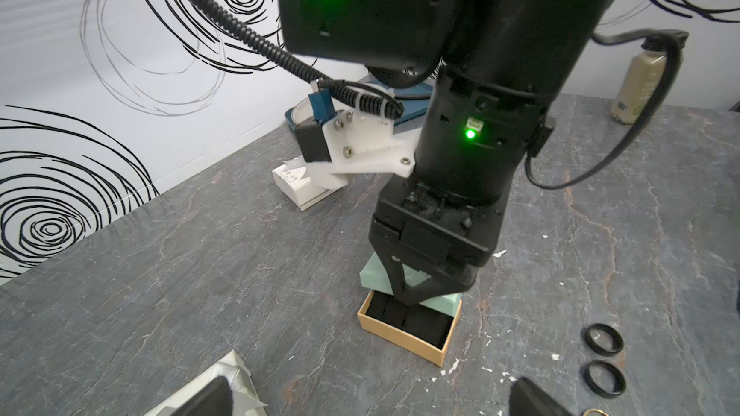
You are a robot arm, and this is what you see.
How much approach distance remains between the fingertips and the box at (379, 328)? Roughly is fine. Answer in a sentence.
I'd say 12 centimeters.
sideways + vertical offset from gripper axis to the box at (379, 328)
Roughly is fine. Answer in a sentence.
Move the gripper 1 centimeter to the right and 10 centimeters down.
